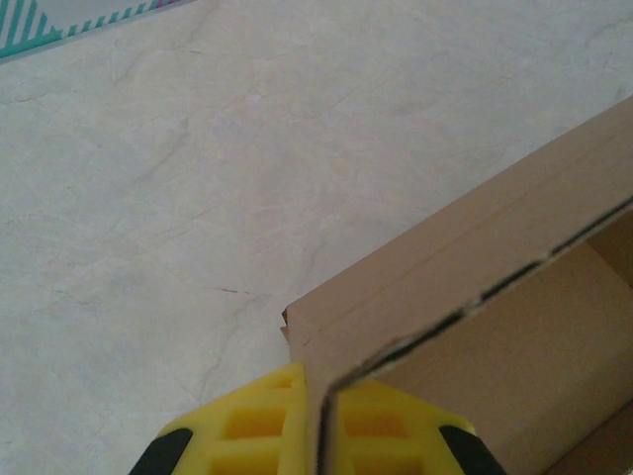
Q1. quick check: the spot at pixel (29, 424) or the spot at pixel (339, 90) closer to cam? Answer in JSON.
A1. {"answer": "spot at pixel (29, 424)"}

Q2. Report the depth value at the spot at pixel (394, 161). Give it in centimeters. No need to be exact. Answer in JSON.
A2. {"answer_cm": 28}

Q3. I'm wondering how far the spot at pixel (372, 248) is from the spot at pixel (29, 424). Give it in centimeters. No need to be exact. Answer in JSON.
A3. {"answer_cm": 23}

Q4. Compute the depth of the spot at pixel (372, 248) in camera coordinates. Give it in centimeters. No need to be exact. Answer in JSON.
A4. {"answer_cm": 26}

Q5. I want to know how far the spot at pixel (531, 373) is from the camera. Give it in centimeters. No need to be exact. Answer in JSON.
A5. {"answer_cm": 22}

